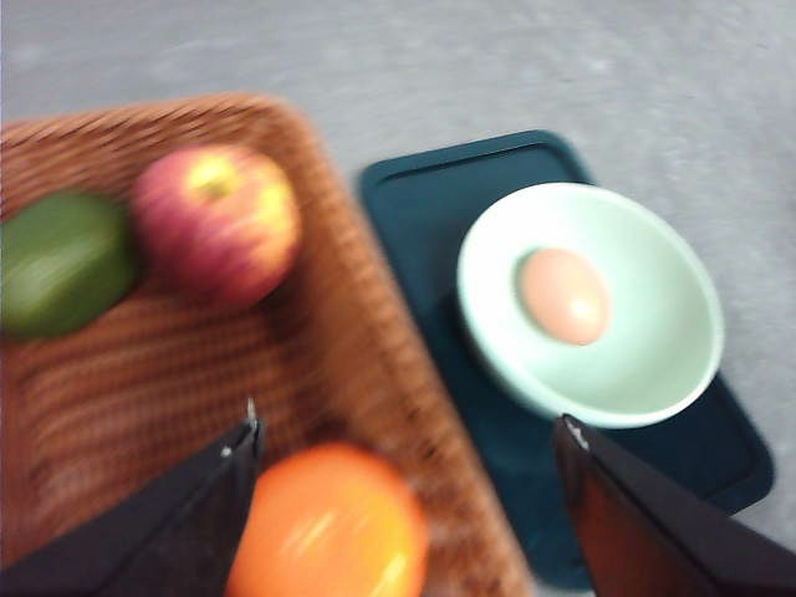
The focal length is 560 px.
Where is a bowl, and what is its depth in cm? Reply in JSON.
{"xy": [653, 361], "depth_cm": 31.5}
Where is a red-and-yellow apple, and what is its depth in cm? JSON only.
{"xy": [214, 205], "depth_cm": 24.6}
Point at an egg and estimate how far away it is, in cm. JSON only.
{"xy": [562, 289], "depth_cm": 32.3}
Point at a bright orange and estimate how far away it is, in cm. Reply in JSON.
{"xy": [336, 527], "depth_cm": 20.5}
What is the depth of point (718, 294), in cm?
38.9
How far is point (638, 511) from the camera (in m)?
0.089
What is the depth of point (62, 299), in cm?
24.4
